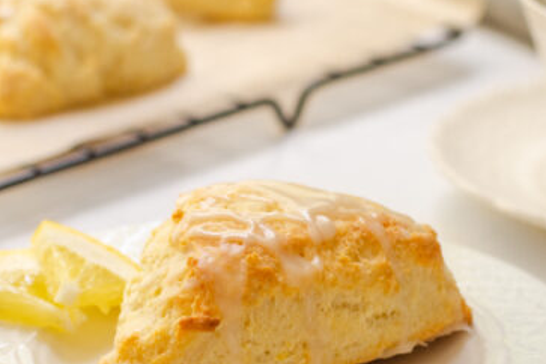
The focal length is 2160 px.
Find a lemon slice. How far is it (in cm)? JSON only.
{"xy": [5, 291], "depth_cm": 54.0}
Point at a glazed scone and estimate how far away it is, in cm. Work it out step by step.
Pixel: (273, 295)
Edges: (116, 334), (441, 253)
Apparent span = √((441 − 116)² + (334 − 253)²) = 335 px
True span ≈ 8.0 cm
Depth = focal length × true span ÷ apparent span = 2160 × 8.0 ÷ 335 = 51.6 cm
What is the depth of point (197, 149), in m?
0.738
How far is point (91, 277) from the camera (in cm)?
54.8
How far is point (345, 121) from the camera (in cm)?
77.0
